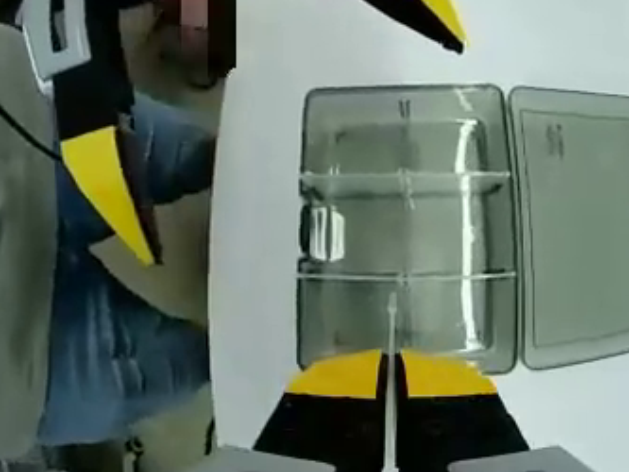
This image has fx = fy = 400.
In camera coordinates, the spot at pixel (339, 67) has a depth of 11 inches.
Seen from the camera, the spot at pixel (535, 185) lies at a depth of 8 inches.
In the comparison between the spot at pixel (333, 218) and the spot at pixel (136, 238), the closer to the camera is the spot at pixel (136, 238).
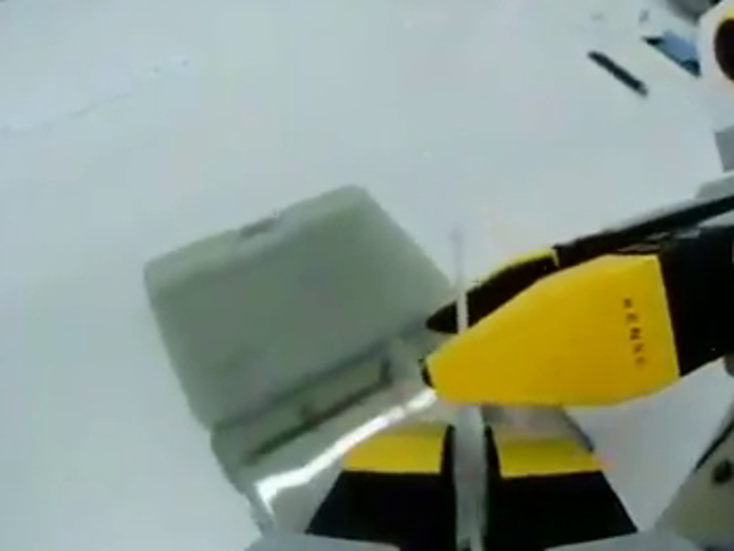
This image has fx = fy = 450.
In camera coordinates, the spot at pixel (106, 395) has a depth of 9 inches.
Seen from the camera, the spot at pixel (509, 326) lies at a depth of 3 inches.
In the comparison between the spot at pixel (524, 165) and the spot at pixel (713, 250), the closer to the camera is the spot at pixel (713, 250).
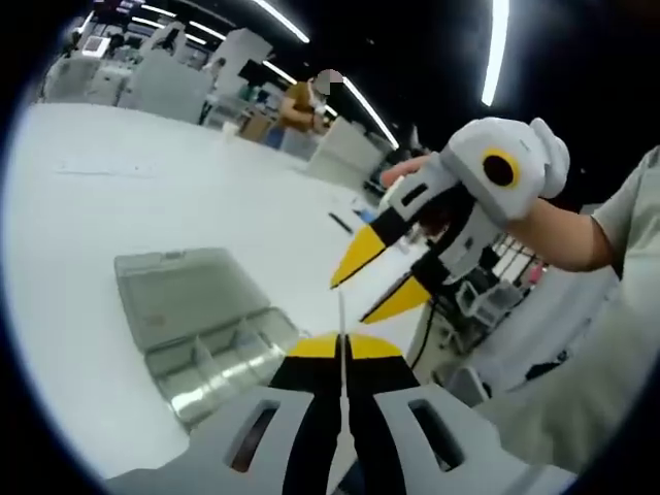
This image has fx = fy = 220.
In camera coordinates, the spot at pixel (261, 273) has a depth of 13 inches.
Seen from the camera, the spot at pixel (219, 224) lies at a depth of 14 inches.
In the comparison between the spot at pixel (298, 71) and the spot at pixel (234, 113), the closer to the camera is the spot at pixel (234, 113).
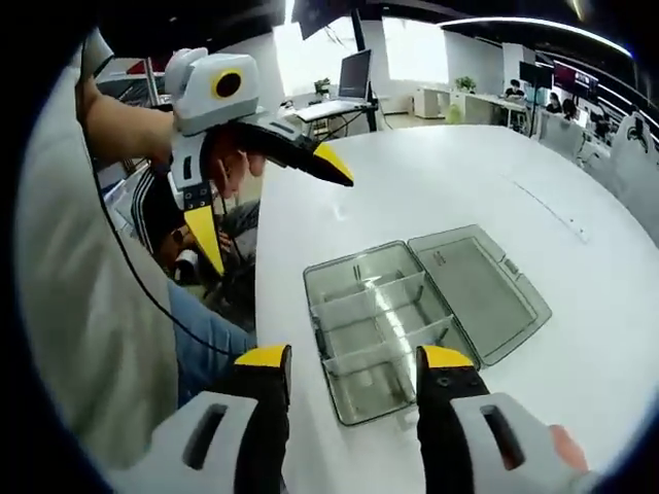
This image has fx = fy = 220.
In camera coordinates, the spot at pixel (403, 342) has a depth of 7 inches.
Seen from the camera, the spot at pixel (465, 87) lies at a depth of 110 inches.
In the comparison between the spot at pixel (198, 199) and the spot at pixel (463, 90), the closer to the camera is the spot at pixel (198, 199).
